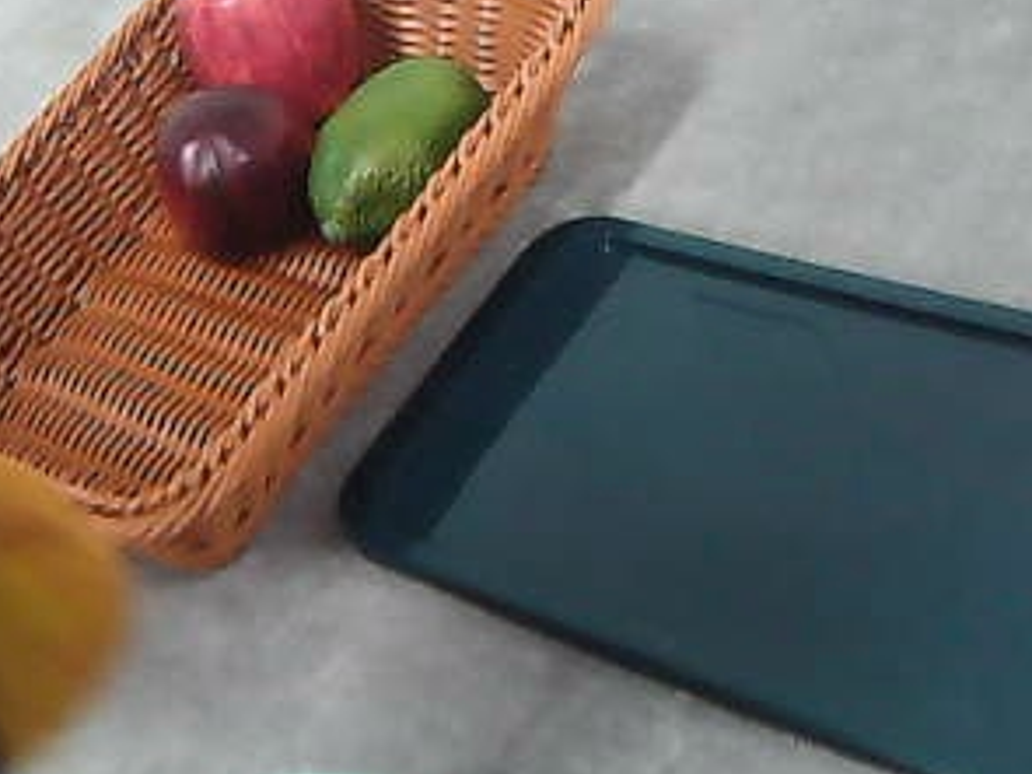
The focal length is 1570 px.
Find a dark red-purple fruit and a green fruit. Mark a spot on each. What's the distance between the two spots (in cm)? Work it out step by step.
Dark red-purple fruit: pixel (236, 159), depth ≈ 56.1 cm
Green fruit: pixel (390, 145), depth ≈ 54.6 cm
Offset in the image plane ≈ 5.4 cm
Depth offset = 56.1 − 54.6 = 1.5 cm
Total distance = √(offset in the image plane² + depth offset²) = √(5.4² + 1.5²) = 5.6 cm
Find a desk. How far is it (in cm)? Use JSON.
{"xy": [956, 64], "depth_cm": 56.8}
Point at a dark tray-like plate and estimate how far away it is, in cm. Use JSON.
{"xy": [869, 513], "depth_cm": 46.3}
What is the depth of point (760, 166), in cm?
56.7
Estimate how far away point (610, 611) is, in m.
0.470
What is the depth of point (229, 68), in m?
0.600
